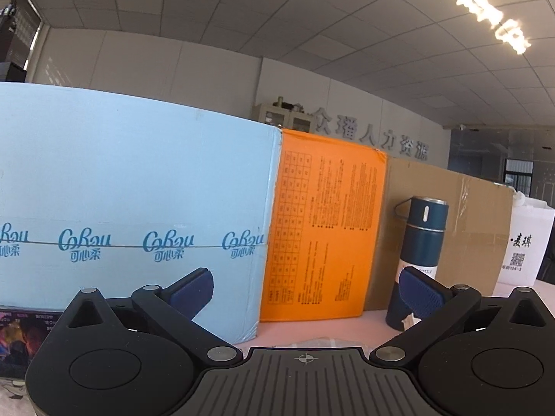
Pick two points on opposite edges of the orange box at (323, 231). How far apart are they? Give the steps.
True span ~ 27.8 cm
Edge pixels: (312, 320), (336, 139)
Apparent span = sqrt((336 - 312)**2 + (320 - 139)**2) = 183 px
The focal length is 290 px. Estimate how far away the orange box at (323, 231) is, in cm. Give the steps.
Distance from the camera = focal length * true span / apparent span = 290 * 27.8 / 183 = 44.1 cm
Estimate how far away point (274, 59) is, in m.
3.77
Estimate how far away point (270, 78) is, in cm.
384.1
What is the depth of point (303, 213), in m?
0.40
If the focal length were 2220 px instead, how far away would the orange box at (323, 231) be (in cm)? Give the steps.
Distance from the camera = focal length * true span / apparent span = 2220 * 27.8 / 183 = 337.2 cm
